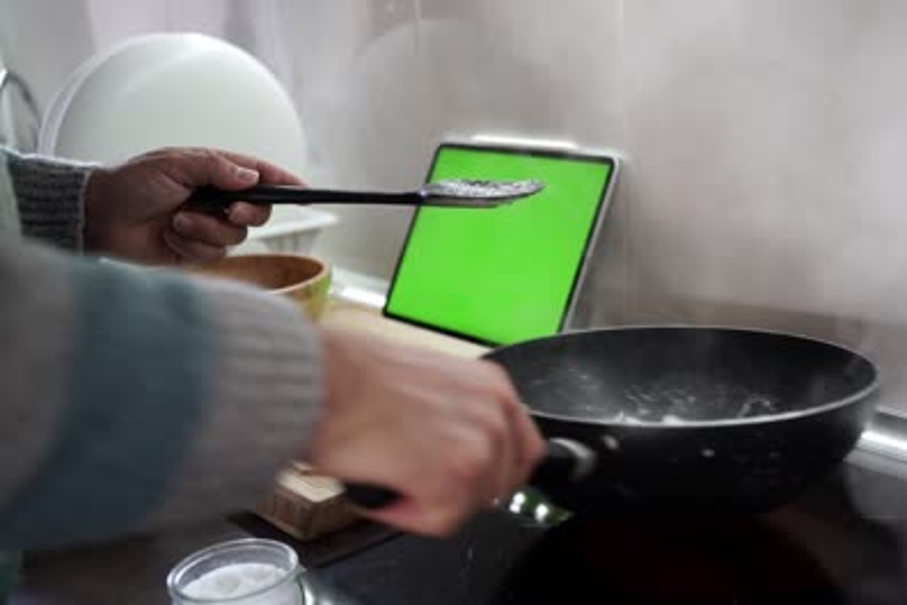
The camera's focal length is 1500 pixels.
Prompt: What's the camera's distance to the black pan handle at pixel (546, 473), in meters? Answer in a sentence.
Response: The estimated depth of the black pan handle at pixel (546, 473) from the camera is 0.876 meters.

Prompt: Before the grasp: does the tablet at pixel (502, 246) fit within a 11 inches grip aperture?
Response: Yes

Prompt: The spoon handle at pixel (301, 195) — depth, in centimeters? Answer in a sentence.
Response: The spoon handle at pixel (301, 195) has a depth from the camera of 116.1 centimeters.

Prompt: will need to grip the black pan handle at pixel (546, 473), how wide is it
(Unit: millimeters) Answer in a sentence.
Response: The black pan handle at pixel (546, 473) has a width of 27 millimeters.

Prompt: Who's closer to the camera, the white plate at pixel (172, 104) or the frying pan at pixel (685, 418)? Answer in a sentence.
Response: Depth-wise, of the white plate at pixel (172, 104) and the frying pan at pixel (685, 418), the nearer is the frying pan.

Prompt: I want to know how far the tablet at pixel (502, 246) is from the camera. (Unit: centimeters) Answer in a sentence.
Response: The distance from the camera to the tablet at pixel (502, 246) is 144.4 centimeters.

